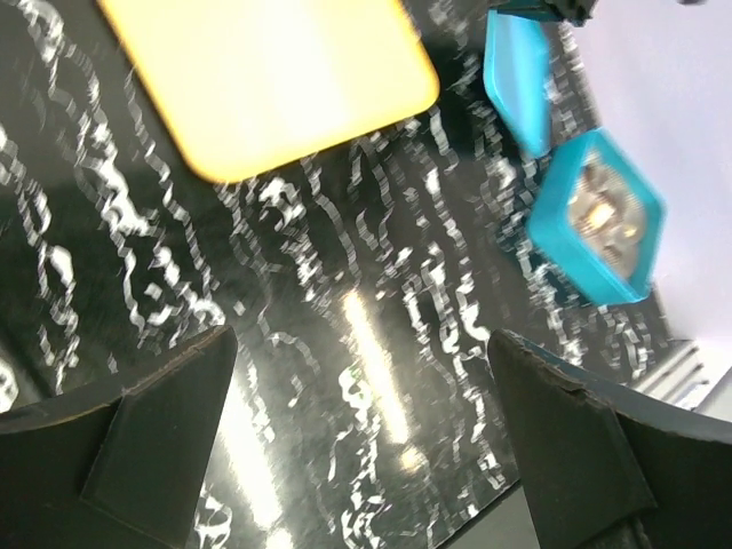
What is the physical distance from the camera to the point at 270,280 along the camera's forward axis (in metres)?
0.40

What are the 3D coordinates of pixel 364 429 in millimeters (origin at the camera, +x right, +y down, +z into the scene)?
(-3, 144, 425)

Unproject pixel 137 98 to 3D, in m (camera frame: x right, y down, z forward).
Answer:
(-0.192, -0.150, 0.369)

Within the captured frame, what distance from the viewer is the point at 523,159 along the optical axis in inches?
23.75

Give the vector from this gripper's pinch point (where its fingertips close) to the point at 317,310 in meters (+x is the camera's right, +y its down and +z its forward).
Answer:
(-0.045, 0.011, 0.271)

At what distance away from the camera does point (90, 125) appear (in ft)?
1.14

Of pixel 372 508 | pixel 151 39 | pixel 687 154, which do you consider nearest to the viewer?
pixel 151 39

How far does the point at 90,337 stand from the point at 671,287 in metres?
0.84

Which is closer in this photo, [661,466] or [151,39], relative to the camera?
[661,466]

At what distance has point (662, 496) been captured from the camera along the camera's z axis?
0.211ft

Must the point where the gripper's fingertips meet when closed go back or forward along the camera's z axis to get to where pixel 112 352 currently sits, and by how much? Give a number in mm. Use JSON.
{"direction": "forward", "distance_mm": 183}

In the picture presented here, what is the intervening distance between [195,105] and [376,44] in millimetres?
229

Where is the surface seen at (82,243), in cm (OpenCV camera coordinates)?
(-21.5, -2.7, 33.4)

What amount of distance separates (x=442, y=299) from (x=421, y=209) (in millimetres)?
102

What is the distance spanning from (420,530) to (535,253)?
0.36m

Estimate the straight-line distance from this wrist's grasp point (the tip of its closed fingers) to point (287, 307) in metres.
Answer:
0.27

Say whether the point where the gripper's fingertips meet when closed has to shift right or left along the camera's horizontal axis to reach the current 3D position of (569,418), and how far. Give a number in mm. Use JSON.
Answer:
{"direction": "right", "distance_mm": 44}

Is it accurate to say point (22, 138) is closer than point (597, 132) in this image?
Yes

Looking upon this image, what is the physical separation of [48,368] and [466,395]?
386 millimetres

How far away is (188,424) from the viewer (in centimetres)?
11.0

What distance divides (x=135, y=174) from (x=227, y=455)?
0.789ft

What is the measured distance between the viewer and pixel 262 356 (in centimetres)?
38.8

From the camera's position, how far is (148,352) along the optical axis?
0.34 meters

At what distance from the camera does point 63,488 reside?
6.5 cm

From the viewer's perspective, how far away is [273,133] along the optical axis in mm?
422

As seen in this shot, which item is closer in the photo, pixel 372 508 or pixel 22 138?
pixel 22 138

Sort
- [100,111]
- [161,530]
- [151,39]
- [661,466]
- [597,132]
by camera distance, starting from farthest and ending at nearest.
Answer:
[597,132] → [151,39] → [100,111] → [161,530] → [661,466]
